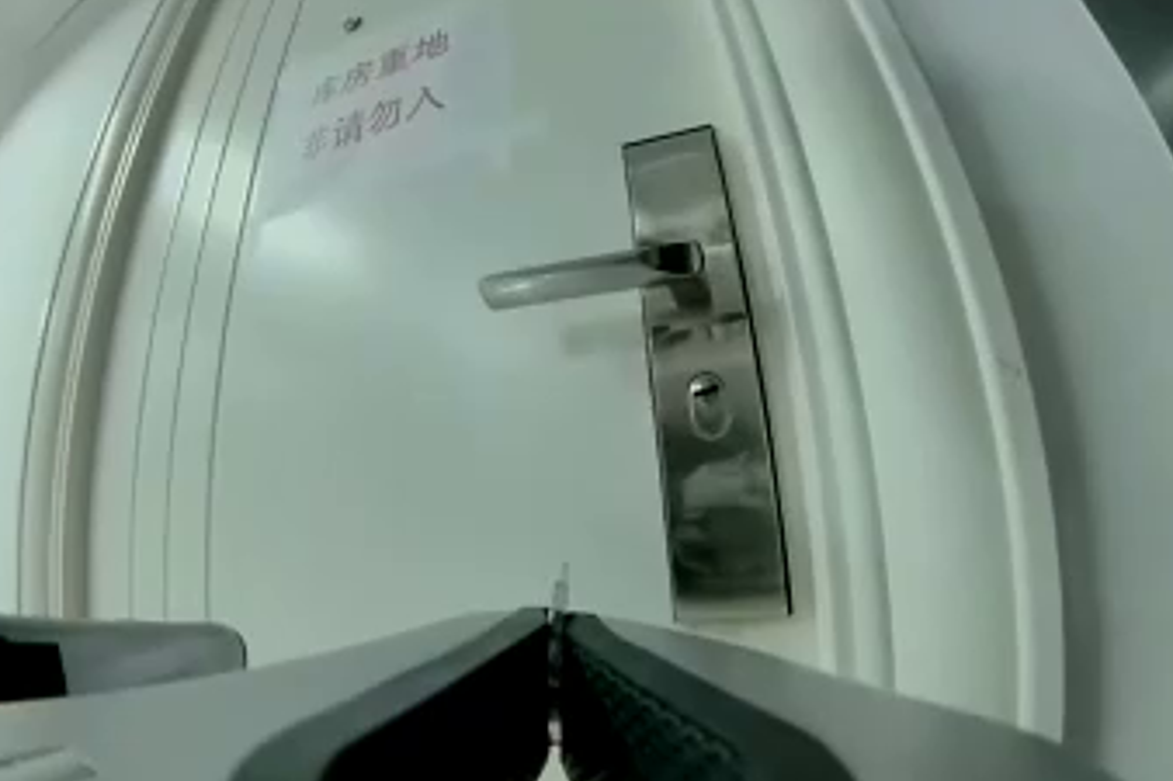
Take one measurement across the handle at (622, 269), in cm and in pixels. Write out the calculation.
Actual size ≈ 13.3 cm
Edges: (480, 293), (703, 256)
Apparent size = √((703 - 480)² + (293 - 256)²) = 226 px
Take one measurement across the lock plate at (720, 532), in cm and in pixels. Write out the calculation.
Actual size ≈ 6.5 cm
Edges: (649, 383), (756, 370)
Apparent size = √((756 - 649)² + (383 - 370)²) = 108 px
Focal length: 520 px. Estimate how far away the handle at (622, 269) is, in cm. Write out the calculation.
Depth = focal length × actual size / apparent size = 520 × 13.3 / 226 = 30.6 cm
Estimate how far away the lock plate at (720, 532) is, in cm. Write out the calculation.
Depth = focal length × actual size / apparent size = 520 × 6.5 / 108 = 31.3 cm
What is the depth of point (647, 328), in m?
0.338
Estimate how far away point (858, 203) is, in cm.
27.5
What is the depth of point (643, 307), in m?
0.341
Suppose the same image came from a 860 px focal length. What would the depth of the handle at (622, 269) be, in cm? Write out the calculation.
Depth = focal length × actual size / apparent size = 860 × 13.3 / 226 = 50.6 cm
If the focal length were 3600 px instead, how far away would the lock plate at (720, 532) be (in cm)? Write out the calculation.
Depth = focal length × actual size / apparent size = 3600 × 6.5 / 108 = 216.7 cm
